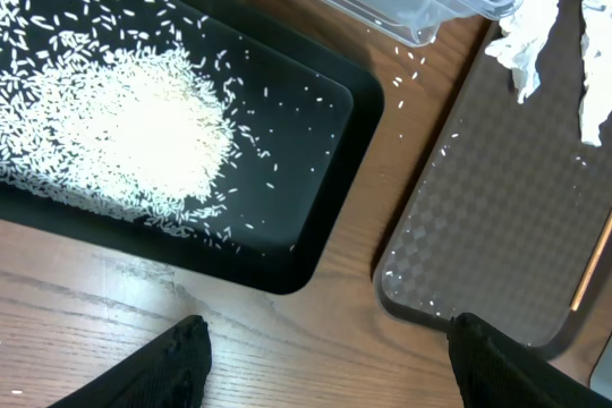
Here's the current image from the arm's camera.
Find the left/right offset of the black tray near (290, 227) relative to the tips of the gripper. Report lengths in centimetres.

3.1 cm to the left

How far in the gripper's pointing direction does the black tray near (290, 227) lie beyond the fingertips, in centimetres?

About 20.9 cm

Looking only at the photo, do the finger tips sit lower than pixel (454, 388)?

No

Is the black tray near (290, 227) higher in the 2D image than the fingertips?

Yes

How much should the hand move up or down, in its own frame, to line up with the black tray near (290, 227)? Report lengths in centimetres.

8.7 cm down

